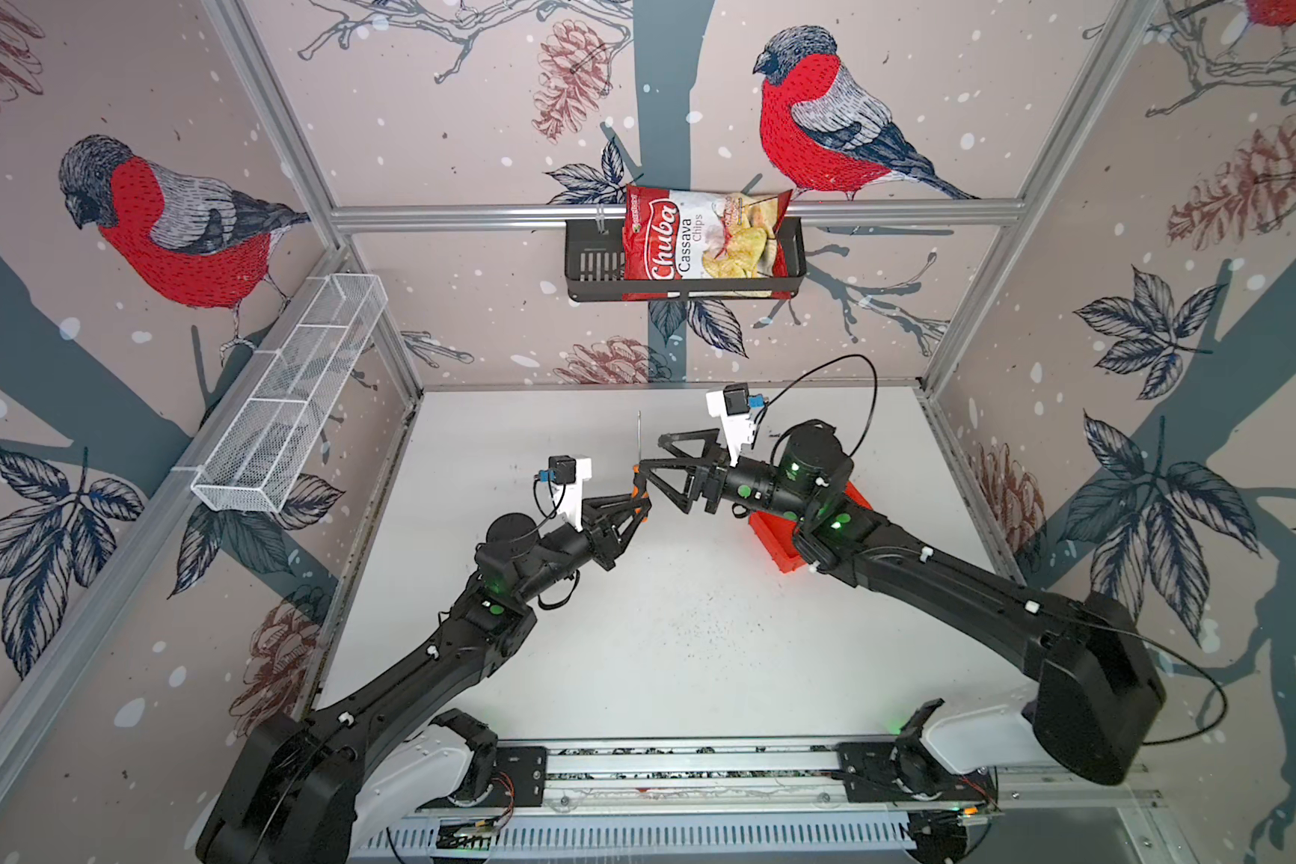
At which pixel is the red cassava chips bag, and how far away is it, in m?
(692, 237), 0.888 m
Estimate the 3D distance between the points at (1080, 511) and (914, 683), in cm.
37.3
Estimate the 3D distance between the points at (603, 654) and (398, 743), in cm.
41.9
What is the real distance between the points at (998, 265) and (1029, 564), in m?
0.546
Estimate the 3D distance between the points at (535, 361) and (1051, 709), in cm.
105.2
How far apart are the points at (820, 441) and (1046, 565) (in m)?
0.644
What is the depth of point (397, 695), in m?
0.486
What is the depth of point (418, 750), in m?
0.584
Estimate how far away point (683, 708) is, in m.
0.810
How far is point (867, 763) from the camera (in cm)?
74.9
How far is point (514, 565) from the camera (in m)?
0.588
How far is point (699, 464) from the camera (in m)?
0.602
